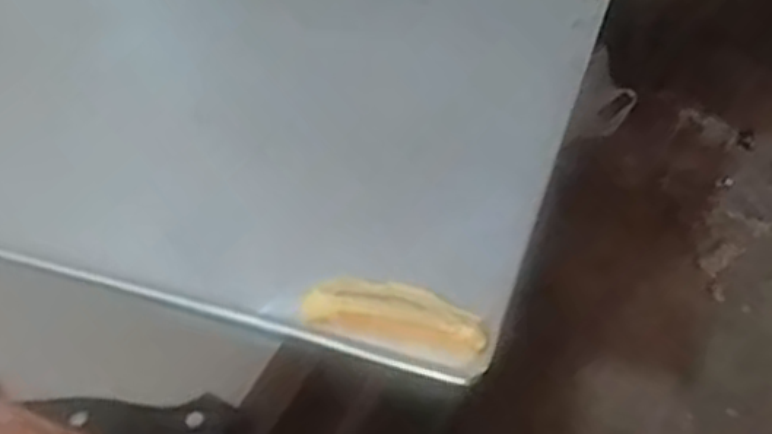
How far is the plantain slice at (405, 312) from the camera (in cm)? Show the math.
Edges: (302, 298), (487, 337)
Physical size ≈ 8.7 cm
Apparent size = √((487 - 302)² + (337 - 298)²) = 189 px
Focal length ≈ 980 px
Depth = focal length · physical size / apparent size = 980 · 8.7 / 189 = 45.1 cm
